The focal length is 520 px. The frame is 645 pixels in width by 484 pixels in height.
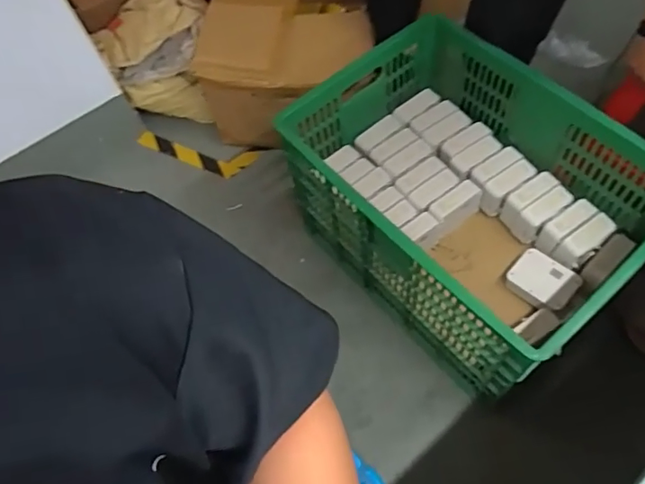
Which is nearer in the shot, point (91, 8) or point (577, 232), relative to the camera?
point (577, 232)

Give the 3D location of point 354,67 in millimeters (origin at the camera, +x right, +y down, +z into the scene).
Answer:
(68, -361, 1067)

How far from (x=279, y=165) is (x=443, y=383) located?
70.5 cm

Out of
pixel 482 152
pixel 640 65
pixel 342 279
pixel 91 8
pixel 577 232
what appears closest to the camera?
pixel 640 65

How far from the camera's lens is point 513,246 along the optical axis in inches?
44.58

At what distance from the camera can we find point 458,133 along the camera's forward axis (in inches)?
47.06

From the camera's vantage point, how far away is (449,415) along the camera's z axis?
1.085 meters

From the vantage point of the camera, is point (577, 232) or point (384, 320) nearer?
point (577, 232)

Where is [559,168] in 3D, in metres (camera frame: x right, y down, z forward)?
(0.515, -0.159, 1.100)

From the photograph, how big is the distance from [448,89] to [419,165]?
0.215m

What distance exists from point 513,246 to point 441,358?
0.983 ft

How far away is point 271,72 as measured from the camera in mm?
1250

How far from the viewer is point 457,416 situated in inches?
42.52

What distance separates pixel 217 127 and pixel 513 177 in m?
0.855

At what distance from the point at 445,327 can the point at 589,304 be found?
294 millimetres

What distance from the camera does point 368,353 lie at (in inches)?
46.45

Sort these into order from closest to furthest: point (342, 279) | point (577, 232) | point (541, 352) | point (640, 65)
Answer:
point (541, 352), point (640, 65), point (577, 232), point (342, 279)

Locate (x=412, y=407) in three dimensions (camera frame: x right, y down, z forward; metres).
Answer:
(0.191, 0.348, 1.095)

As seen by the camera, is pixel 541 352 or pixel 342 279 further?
pixel 342 279

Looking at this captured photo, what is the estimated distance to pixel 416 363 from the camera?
3.828ft

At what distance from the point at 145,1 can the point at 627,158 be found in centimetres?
132.1

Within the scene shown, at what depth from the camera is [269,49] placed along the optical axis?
126.1 centimetres

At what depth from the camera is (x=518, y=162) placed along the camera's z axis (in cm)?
114.1
